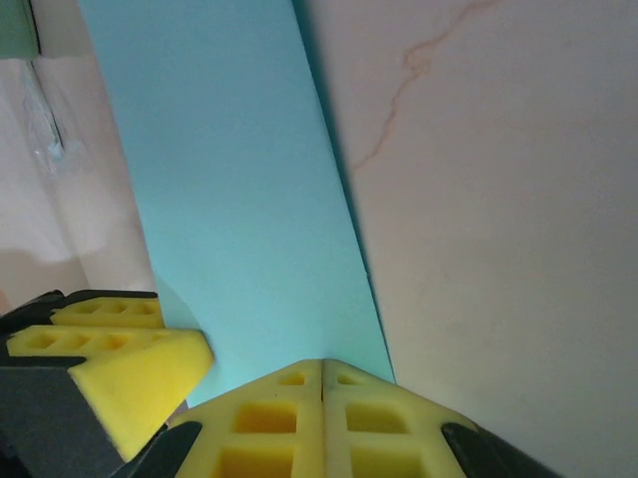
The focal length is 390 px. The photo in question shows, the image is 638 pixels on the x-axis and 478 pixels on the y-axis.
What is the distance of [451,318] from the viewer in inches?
2.37

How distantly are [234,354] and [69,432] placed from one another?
0.053 metres

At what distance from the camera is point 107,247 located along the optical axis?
1.096ft

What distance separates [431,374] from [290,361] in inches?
1.96

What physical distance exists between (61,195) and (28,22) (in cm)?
34.2

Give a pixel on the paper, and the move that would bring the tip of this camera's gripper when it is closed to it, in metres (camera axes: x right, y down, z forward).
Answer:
(229, 198), offset (-0.023, -0.044, 0.005)

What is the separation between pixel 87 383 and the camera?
0.368 ft

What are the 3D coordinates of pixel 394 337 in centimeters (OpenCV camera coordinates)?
(1.4, 1.8, 7.2)

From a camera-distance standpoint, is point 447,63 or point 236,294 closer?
point 447,63

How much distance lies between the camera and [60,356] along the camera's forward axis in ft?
0.389

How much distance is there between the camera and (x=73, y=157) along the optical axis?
32.2cm

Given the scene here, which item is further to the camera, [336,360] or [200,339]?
[200,339]

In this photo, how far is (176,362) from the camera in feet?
0.423

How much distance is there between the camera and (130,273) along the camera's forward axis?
28.3 cm

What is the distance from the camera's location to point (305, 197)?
7.8 centimetres

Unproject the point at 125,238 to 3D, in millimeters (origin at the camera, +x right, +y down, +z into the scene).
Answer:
(-126, 0, 255)

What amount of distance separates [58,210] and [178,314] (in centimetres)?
63.3
